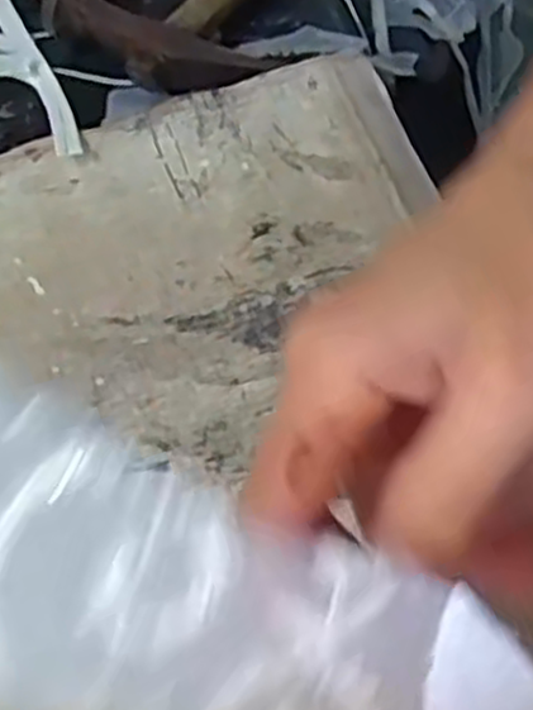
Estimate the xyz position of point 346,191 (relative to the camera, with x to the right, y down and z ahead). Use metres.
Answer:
(0.030, -0.061, 0.352)

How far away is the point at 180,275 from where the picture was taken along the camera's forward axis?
34.1cm

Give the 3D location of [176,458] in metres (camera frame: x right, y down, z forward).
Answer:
(-0.028, 0.033, 0.301)

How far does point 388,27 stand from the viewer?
466 millimetres

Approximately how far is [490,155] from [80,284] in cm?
17.1

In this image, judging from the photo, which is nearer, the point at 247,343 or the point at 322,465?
the point at 322,465

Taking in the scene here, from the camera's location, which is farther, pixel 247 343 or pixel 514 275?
pixel 247 343

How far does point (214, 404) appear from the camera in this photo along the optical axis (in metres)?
0.310

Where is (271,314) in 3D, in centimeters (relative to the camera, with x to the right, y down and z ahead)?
(0.2, -1.4, 32.3)

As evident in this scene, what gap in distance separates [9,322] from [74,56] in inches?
6.77

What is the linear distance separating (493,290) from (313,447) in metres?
0.050

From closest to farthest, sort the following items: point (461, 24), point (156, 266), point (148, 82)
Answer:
point (156, 266), point (148, 82), point (461, 24)

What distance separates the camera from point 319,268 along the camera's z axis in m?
0.331

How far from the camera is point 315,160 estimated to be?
0.361 metres

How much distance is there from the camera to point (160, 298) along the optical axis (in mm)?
337

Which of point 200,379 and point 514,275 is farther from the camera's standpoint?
point 200,379

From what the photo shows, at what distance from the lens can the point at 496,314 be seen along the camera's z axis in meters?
0.193

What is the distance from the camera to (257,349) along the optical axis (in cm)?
31.7

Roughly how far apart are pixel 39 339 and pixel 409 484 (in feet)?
0.579

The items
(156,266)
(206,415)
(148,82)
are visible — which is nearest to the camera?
(206,415)

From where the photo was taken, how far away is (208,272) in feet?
1.114

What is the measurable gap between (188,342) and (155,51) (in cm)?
16.4

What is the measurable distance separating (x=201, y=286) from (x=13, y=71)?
0.620 feet
